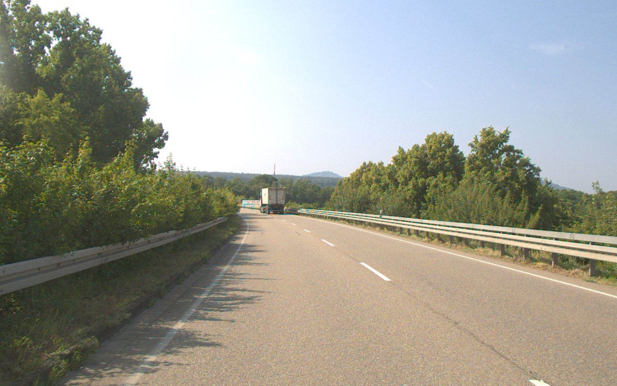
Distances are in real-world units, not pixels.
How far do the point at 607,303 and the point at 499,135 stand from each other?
129ft

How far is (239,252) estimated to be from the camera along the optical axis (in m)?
21.3

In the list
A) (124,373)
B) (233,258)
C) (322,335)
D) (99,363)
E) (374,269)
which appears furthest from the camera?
(233,258)

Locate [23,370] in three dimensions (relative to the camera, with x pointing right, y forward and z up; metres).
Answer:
(-2.33, 5.17, -1.38)

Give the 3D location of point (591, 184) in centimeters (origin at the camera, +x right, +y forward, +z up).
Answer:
(953, 2182, 28)

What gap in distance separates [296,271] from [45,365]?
32.4 ft

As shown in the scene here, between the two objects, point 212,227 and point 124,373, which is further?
point 212,227

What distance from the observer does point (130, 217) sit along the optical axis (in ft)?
36.5

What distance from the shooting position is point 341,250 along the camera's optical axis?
71.4 feet

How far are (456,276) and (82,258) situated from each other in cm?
799

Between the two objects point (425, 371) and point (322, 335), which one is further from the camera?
point (322, 335)

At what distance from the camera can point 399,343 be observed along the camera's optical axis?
7148 millimetres

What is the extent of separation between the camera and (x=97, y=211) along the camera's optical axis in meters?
10.1

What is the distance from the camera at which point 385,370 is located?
5997 millimetres

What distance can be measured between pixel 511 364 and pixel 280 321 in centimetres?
318

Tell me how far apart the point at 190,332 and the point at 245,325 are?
73 cm

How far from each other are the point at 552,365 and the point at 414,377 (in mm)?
1452

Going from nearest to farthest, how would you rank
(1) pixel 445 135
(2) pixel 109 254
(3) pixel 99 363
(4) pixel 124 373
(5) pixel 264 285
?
(4) pixel 124 373, (3) pixel 99 363, (2) pixel 109 254, (5) pixel 264 285, (1) pixel 445 135

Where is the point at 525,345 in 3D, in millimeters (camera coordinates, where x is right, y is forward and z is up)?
(2415, 7196, -1618)

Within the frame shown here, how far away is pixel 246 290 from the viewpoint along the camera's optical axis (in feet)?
37.8

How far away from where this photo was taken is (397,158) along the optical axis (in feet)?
255

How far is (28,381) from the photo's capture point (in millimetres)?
4994

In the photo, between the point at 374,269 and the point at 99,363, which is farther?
the point at 374,269
